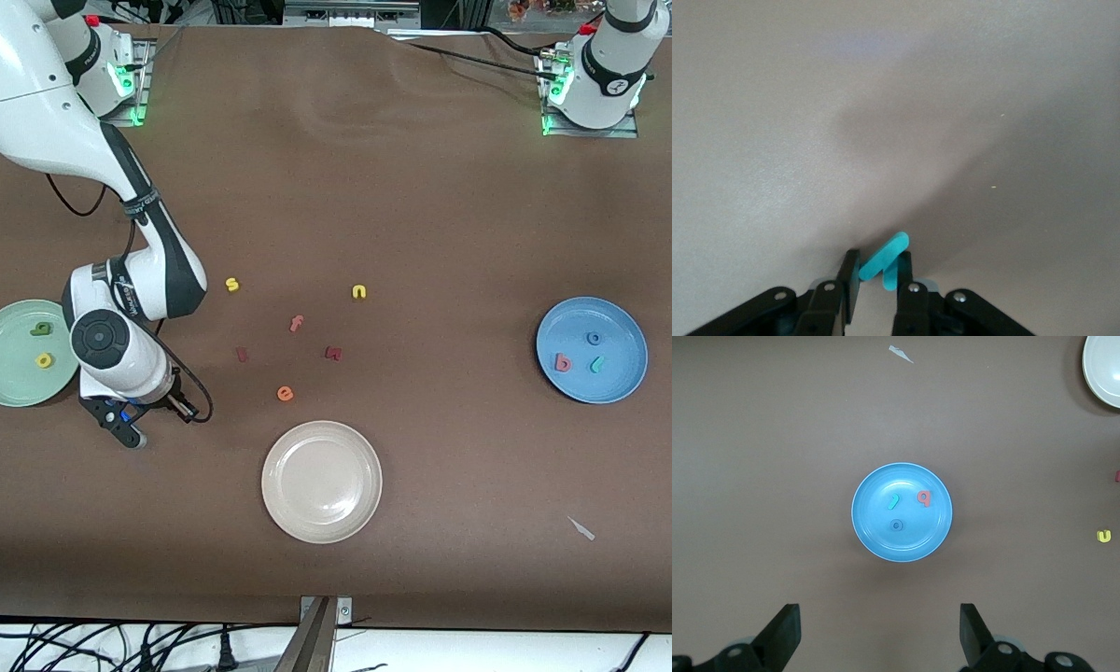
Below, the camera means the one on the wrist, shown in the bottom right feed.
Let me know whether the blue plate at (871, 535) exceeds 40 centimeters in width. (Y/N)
N
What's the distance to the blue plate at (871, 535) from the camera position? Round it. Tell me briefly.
The range from the camera to the blue plate at (871, 535) is 0.55 meters.
